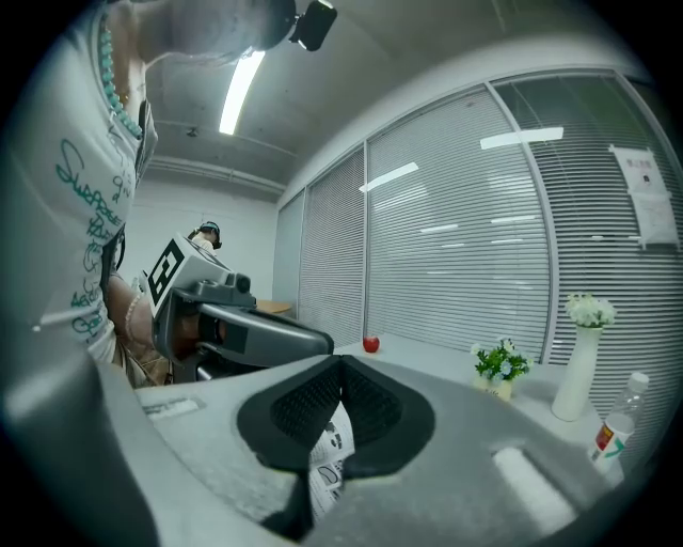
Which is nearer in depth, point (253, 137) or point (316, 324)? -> point (316, 324)
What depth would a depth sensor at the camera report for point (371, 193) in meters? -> 1.27
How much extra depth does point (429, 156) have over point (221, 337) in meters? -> 0.78
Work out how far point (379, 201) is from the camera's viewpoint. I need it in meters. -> 1.20
